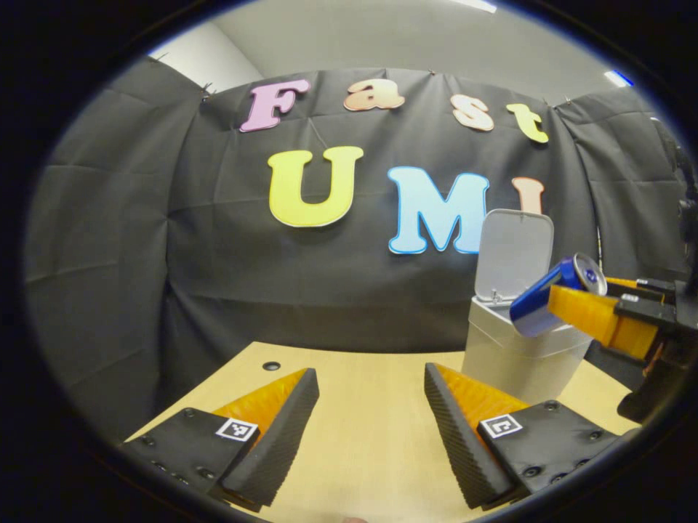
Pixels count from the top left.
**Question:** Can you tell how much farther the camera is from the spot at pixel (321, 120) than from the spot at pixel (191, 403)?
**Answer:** Approximately 35.1 centimeters.

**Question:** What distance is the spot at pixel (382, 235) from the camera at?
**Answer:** Approximately 74.9 centimeters.

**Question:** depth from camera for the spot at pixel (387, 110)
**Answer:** Approximately 71.8 centimeters.

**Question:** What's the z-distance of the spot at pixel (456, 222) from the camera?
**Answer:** Approximately 71.6 centimeters.

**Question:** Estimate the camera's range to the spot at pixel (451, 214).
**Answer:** Approximately 71.4 centimeters.

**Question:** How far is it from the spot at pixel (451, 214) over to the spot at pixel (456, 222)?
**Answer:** Approximately 3.5 centimeters.

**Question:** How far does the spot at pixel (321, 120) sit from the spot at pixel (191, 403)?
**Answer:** Approximately 112.5 centimeters.

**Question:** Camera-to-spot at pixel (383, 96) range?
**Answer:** Approximately 70.9 centimeters.

